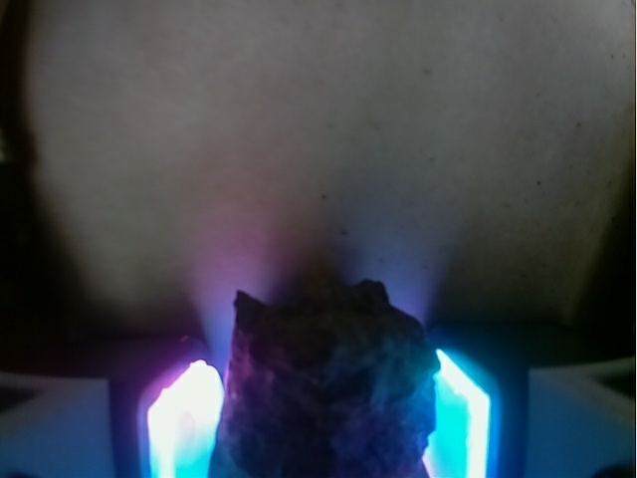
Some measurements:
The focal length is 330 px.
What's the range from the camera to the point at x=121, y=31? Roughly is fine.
5 centimeters
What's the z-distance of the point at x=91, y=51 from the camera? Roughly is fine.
6 centimeters
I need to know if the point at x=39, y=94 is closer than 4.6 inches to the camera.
yep
